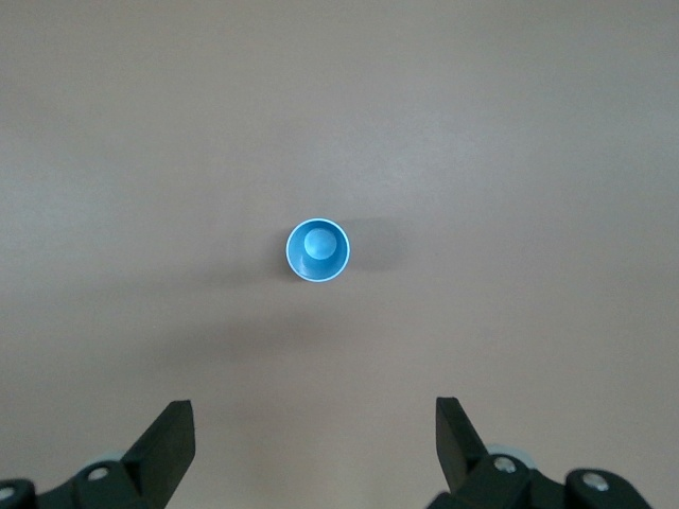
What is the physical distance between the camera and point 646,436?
64.8 centimetres

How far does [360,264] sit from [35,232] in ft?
1.60

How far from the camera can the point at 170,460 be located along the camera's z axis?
0.13 meters

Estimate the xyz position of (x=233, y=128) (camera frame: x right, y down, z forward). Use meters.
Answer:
(-0.156, -0.184, 0.592)

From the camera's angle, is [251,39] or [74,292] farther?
[74,292]

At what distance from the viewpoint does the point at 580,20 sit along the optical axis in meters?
0.58

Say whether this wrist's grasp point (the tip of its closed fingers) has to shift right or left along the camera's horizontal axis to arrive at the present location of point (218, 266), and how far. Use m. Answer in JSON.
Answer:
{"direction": "left", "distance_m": 0.175}

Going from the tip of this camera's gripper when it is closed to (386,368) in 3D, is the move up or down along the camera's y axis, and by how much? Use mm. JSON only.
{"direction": "down", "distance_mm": 114}

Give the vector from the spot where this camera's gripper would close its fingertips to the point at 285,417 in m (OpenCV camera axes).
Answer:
(-0.077, 0.193, 0.477)

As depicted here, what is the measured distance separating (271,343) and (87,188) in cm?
35.5

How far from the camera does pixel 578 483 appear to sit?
3.74 inches

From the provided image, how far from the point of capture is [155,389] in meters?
0.64

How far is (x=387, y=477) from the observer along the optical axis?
25.72 inches

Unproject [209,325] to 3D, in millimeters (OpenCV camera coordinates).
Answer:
(-202, 105, 624)

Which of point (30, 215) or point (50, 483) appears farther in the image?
point (50, 483)

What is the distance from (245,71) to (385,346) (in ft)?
1.49

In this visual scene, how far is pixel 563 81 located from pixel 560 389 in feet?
1.53

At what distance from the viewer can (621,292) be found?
62.1 cm

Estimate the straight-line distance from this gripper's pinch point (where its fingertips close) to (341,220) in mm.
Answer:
458

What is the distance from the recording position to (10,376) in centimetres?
63.1

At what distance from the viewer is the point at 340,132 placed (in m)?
0.59

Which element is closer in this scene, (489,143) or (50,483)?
(489,143)

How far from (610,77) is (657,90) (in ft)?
0.23

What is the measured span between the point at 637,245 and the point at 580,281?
9.9 centimetres

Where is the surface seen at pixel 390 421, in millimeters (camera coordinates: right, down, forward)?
(76, 260, 642)
